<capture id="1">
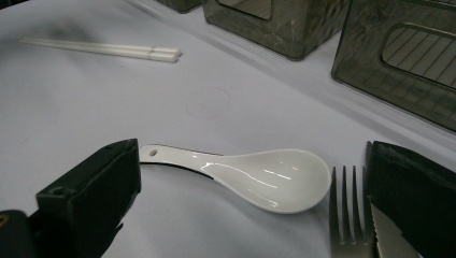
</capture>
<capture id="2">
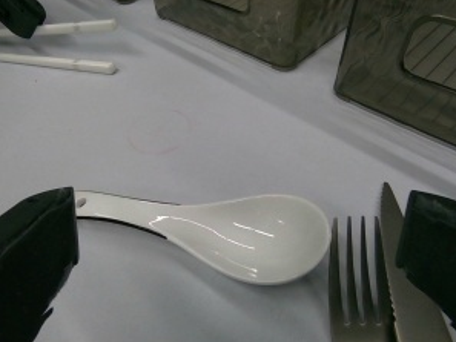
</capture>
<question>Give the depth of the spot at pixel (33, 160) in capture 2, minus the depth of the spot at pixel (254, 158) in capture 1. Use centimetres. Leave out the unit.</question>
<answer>3.9</answer>
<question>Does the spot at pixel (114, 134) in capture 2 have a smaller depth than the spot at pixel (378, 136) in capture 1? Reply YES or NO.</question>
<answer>NO.</answer>
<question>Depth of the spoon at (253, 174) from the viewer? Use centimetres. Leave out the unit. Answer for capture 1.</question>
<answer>15.2</answer>
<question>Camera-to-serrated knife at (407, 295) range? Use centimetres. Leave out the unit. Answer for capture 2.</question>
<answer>13.3</answer>
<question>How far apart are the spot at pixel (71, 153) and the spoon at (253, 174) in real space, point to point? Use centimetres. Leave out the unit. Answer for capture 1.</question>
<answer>15.0</answer>
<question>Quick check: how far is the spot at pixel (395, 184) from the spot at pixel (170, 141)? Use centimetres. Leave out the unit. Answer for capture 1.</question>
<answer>14.8</answer>
